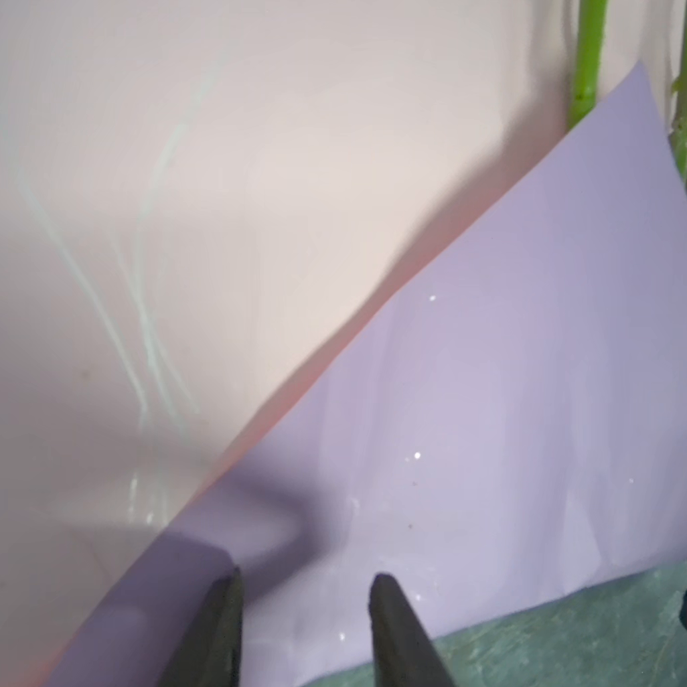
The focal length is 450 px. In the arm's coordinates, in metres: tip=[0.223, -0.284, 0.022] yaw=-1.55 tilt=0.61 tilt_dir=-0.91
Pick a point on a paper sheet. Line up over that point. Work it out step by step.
Paper sheet: at (29, 197)
Spot straight below the gripper: (270, 586)
Gap right in the image ≈ -0.042 m
Gap up in the image ≈ 0.075 m
Image right, in the arm's axes = (cos(yaw), sin(yaw)) = (cos(-1.55), sin(-1.55)) = (0.021, -1.000)
Image up, in the arm's axes = (-sin(yaw), cos(yaw)) = (1.000, 0.021)
Move = gap right × image right + gap up × image up = -0.042 × (0.021, -1.000) + 0.075 × (1.000, 0.021) = (0.074, 0.044) m
Target = tip + move = (0.223, -0.284) + (0.074, 0.044) = (0.297, -0.240) m
Distance to move = √(0.074² + 0.044²) = 0.086 m
Lined up before moving (within 0.02 m)? 0.086 ≥ 0.02, so no
